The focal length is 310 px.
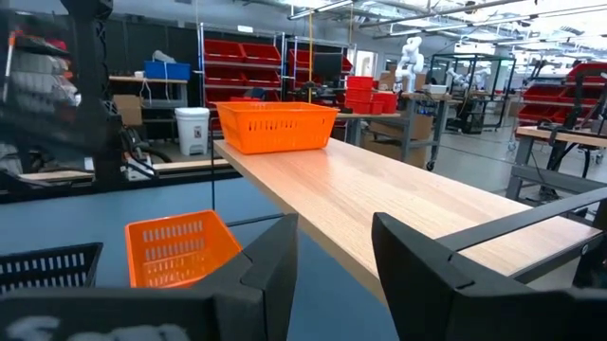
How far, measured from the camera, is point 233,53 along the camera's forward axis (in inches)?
144.08

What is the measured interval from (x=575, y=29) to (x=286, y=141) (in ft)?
17.683

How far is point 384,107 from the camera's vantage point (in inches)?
111.20

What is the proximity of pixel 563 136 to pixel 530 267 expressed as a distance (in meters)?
2.128

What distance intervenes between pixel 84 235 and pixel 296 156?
0.340m

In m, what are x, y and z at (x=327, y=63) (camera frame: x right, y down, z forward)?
(0.261, -1.240, 3.517)

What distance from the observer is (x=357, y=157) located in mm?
403

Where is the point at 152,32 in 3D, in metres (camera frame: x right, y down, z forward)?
(-1.754, -1.600, 3.494)

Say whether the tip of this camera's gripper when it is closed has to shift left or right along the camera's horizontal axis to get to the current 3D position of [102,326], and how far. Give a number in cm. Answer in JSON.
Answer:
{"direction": "left", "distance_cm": 3.4}

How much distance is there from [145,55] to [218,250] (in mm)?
3873

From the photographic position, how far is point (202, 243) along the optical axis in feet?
1.386

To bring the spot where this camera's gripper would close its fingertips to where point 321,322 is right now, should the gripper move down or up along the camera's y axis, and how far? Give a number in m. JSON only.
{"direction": "down", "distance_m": 0.140}

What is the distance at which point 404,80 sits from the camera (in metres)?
3.060

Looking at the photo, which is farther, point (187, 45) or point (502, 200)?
point (187, 45)

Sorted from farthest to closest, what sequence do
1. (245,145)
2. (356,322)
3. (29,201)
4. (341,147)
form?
(29,201) > (341,147) > (245,145) > (356,322)

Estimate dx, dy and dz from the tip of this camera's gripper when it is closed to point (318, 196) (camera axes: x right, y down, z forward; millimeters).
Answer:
(1, 3, 159)

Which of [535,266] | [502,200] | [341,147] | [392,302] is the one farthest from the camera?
[341,147]

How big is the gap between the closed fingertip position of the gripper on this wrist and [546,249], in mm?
174

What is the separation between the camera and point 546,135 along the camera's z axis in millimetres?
1861

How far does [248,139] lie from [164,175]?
1.218ft

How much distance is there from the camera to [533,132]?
76.32 inches

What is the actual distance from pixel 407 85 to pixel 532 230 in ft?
10.148

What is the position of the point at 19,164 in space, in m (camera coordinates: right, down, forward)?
(-1.898, -0.049, 2.019)

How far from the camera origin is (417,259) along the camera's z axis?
7.1 centimetres

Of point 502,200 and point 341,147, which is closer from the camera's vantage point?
point 502,200

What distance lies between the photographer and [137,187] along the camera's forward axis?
24.84 inches

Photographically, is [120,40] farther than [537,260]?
Yes
